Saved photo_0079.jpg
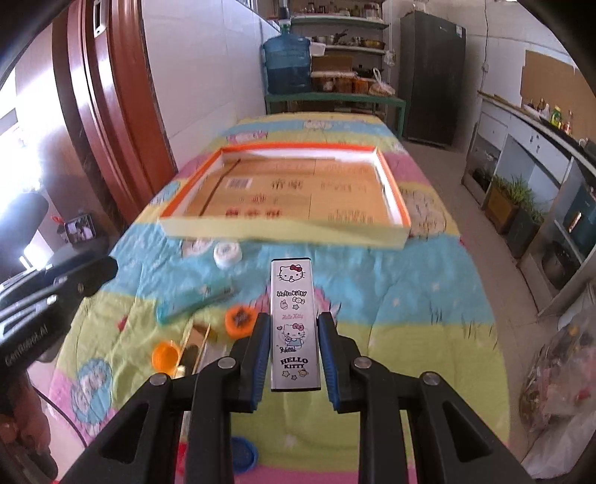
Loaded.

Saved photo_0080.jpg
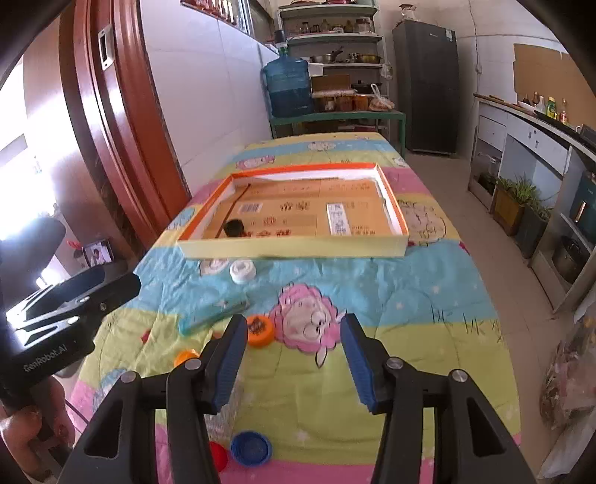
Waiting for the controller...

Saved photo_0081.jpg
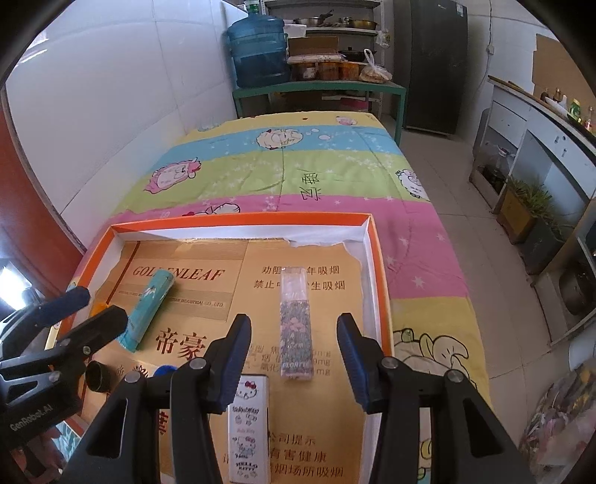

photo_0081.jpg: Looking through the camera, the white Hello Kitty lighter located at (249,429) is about 11 centimeters away.
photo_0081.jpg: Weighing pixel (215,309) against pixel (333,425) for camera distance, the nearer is pixel (333,425).
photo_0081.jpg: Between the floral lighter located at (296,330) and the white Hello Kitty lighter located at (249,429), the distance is 7 centimeters.
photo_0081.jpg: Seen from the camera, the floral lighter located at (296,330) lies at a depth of 14 centimeters.
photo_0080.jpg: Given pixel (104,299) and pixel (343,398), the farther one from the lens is pixel (343,398).
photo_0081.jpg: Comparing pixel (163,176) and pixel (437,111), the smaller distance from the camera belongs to pixel (163,176).
